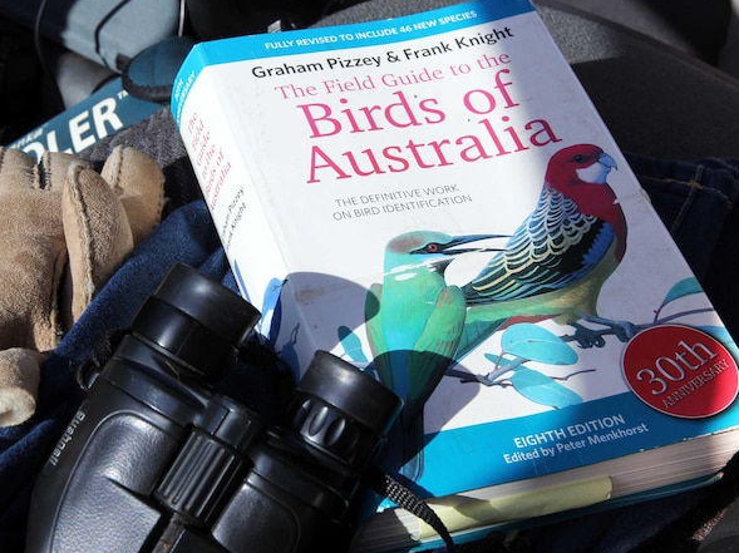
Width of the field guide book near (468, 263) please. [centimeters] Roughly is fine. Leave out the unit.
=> 16
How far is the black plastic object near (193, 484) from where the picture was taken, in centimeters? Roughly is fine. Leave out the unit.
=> 48
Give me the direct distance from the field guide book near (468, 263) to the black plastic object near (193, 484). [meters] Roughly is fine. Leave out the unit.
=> 0.15
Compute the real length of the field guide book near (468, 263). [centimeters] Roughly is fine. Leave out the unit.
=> 25
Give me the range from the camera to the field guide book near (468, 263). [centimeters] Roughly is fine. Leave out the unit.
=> 55
